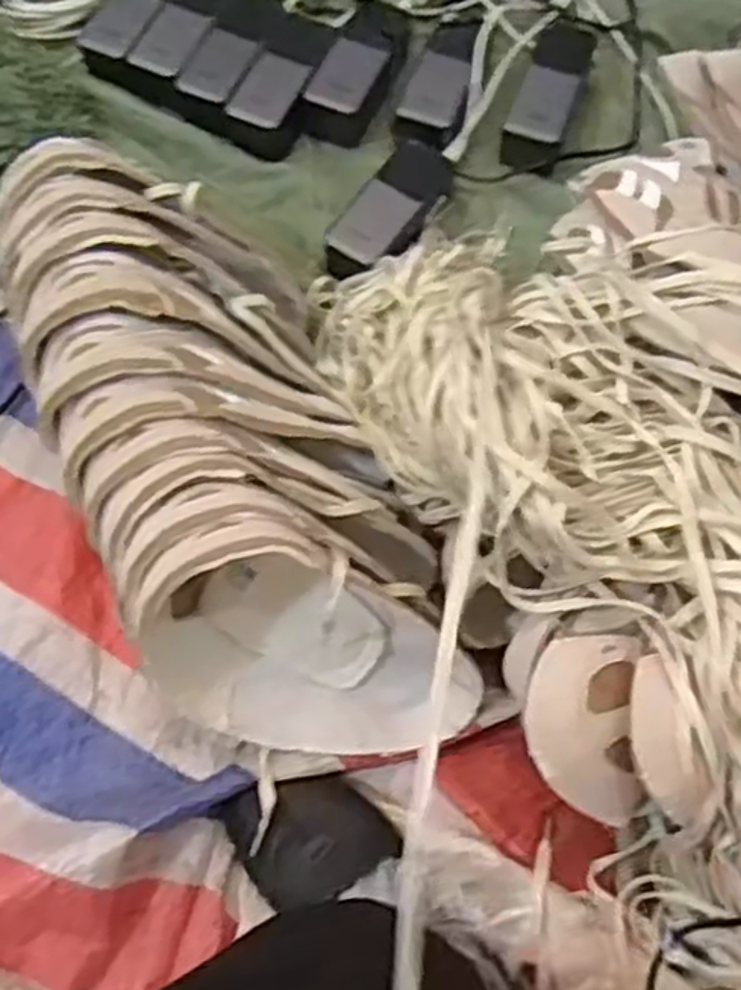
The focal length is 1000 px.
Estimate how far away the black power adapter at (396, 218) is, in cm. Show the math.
Opposite edges: (438, 152), (336, 278)
True size ≈ 13.6 cm
Size in the image = √((438 − 336)² + (278 − 152)²) = 162 px
Depth = focal length × true size ÷ size in the image = 1000 × 13.6 ÷ 162 = 84.0 cm
